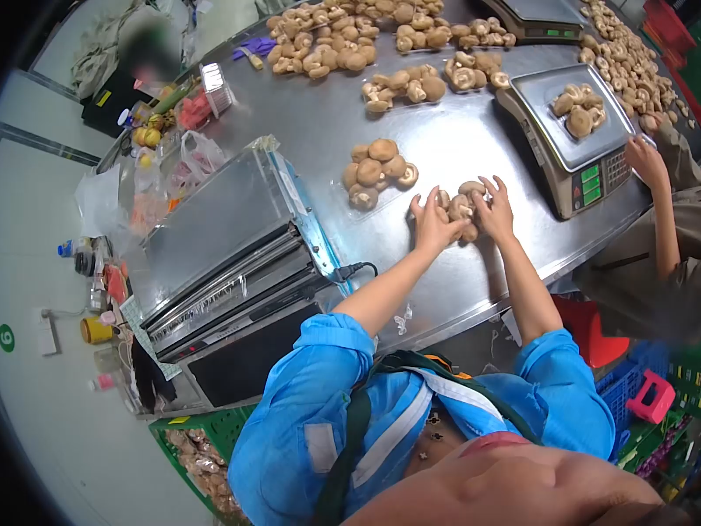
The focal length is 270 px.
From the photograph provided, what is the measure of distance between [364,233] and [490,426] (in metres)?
0.459

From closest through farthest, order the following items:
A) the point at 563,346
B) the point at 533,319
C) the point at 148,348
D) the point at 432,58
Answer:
the point at 563,346
the point at 533,319
the point at 432,58
the point at 148,348

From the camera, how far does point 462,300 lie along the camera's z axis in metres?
0.530

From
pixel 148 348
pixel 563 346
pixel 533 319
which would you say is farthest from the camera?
pixel 148 348

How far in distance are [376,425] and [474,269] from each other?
0.431 m

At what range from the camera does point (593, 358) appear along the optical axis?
77.8 cm

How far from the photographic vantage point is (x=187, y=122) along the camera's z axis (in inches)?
24.70

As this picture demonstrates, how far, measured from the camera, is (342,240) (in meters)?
0.592

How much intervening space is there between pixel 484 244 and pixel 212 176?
0.586 metres

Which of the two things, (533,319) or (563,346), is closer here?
(563,346)

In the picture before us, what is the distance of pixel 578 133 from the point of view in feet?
1.177

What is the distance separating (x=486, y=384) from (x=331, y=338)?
20.8 cm

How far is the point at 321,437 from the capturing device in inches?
7.22

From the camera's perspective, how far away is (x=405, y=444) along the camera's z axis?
17.9 centimetres

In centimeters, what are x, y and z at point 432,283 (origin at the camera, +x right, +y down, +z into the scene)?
(17.0, 4.4, 54.2)

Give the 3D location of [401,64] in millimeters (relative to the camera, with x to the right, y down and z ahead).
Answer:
(120, -536, 575)

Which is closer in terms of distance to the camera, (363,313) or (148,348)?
(363,313)

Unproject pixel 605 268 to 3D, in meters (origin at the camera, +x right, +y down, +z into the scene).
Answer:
(0.627, 0.022, 0.444)

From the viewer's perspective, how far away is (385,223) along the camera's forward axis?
0.566 m

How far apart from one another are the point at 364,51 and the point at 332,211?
1.445 feet

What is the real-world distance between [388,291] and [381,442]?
246 millimetres

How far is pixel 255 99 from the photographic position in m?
0.657
